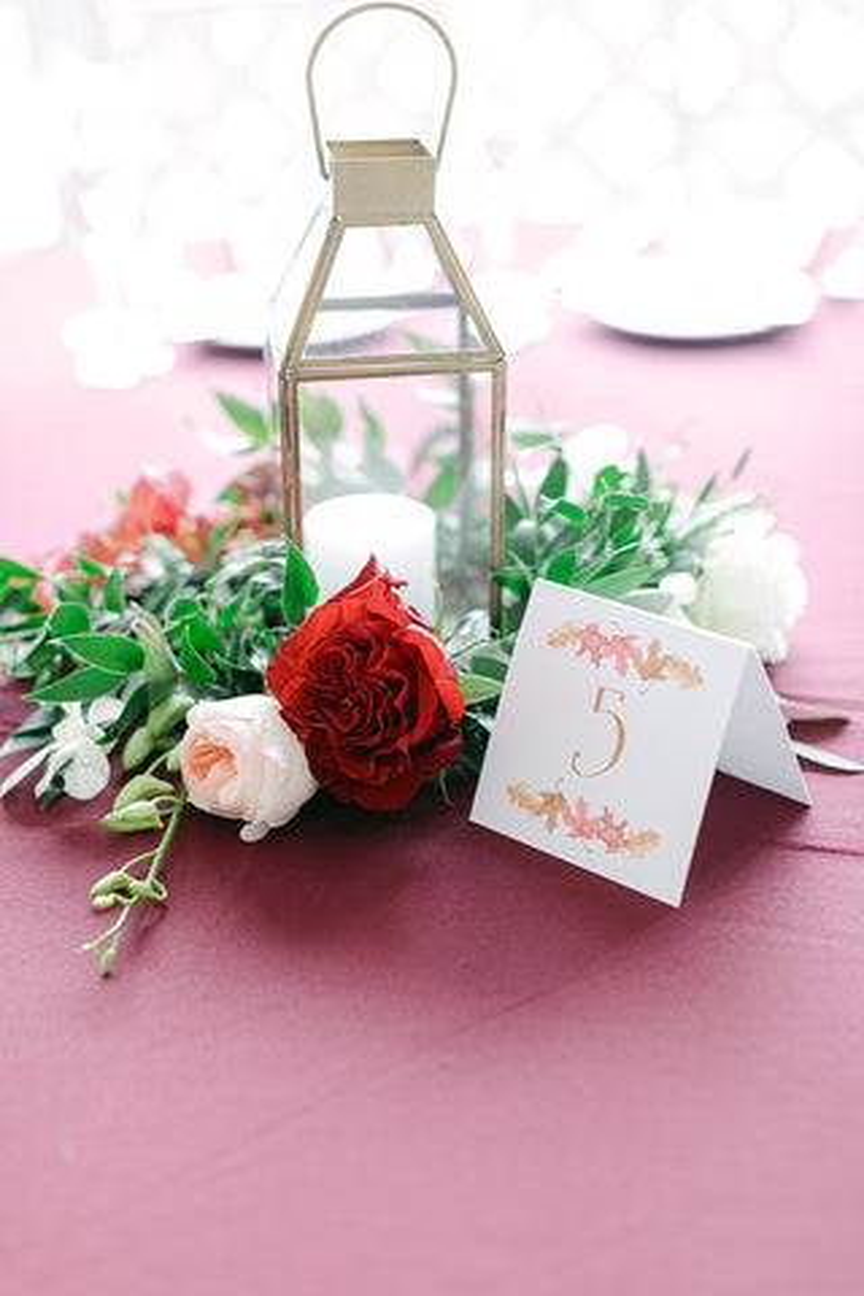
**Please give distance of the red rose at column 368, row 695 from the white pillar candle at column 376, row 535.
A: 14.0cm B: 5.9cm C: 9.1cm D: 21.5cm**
A: 14.0cm

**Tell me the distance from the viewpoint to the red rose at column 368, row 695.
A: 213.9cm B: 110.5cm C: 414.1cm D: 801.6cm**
B: 110.5cm

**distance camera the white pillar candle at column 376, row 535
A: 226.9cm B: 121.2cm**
B: 121.2cm

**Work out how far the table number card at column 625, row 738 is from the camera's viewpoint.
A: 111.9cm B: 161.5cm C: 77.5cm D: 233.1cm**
A: 111.9cm

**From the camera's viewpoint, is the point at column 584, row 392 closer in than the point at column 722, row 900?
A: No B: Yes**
A: No

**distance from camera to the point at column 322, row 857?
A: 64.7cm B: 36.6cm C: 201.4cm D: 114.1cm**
D: 114.1cm

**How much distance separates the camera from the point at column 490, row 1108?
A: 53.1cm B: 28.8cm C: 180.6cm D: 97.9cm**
D: 97.9cm

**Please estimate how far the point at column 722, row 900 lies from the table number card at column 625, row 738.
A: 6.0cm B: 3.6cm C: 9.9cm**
C: 9.9cm

